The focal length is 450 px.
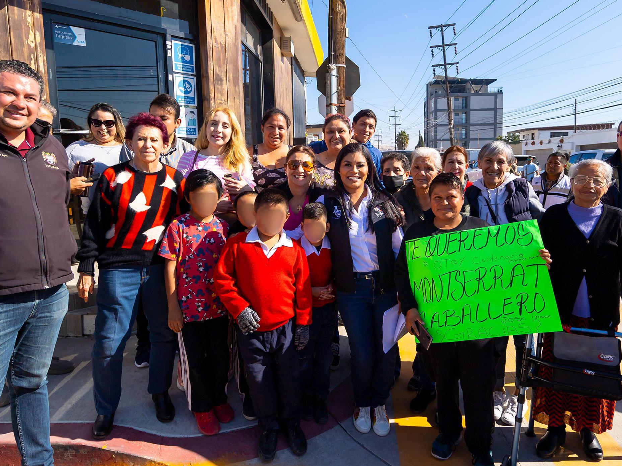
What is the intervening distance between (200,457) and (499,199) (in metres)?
2.77

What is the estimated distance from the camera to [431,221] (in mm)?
2734

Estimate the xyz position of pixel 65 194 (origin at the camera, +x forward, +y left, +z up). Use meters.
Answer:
(2.58, 1.34, 0.22)

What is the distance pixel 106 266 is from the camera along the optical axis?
2917 millimetres

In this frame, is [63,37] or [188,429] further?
[63,37]

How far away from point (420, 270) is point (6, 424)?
9.47 feet

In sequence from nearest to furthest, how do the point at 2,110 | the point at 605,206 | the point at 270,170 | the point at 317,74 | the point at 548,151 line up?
the point at 2,110 < the point at 605,206 < the point at 270,170 < the point at 317,74 < the point at 548,151

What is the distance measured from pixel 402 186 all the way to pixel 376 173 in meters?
0.41

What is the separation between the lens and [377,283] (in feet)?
9.84

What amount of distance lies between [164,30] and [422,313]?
195 inches

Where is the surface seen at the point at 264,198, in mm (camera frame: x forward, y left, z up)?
(2749, 273, 216)

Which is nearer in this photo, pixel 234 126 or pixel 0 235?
pixel 0 235

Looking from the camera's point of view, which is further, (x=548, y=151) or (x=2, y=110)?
(x=548, y=151)

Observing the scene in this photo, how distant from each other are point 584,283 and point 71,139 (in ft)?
17.6

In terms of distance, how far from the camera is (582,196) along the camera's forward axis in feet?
8.57

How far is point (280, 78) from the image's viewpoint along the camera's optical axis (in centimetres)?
1126

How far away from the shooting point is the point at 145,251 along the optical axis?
2953mm

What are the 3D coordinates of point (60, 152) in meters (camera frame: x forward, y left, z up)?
(2.60, 1.39, 0.46)

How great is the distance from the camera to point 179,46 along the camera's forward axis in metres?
5.84

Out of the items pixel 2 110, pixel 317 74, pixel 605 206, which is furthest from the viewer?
pixel 317 74

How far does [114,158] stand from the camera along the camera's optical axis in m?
3.72

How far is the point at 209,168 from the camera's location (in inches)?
138

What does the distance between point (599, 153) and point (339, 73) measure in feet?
34.5
